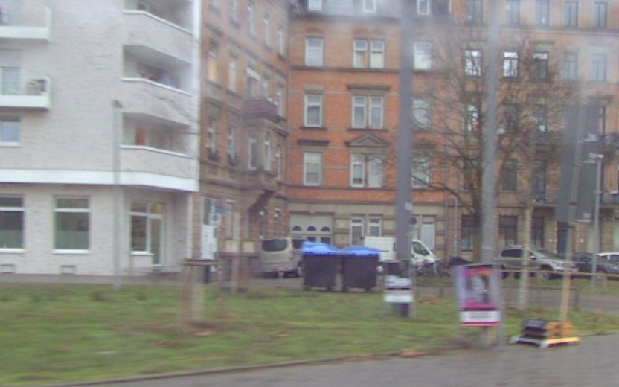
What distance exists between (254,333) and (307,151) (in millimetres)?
37113

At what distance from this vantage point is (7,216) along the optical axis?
34802 mm

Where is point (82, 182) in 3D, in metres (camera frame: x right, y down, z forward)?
(-9.77, -0.48, 31.14)

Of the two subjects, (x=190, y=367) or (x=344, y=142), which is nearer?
(x=190, y=367)

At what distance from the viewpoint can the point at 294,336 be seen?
35.7 feet

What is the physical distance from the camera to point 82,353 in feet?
28.0

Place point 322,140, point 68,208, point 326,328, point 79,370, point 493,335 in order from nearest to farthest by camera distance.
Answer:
point 79,370 < point 493,335 < point 326,328 < point 68,208 < point 322,140

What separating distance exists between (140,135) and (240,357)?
97.4 feet

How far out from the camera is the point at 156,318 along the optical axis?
43.0 ft

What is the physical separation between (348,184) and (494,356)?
124 feet

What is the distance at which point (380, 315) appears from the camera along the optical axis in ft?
50.5

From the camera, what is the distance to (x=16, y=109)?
30540 millimetres

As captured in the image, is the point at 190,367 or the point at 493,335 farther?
the point at 493,335

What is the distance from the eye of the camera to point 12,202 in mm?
34939

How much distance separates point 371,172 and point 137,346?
39.6 meters

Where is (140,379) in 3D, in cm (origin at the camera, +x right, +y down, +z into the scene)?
(-167, 176, 706)

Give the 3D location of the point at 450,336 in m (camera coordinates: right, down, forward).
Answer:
(2.18, 2.17, 11.69)

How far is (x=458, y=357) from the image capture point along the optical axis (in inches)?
382

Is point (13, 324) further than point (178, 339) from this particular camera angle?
Yes

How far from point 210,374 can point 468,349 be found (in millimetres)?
4579

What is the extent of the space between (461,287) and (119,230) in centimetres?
2251

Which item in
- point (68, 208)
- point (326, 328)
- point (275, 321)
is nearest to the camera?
point (326, 328)

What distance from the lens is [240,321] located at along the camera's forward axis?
13.3m
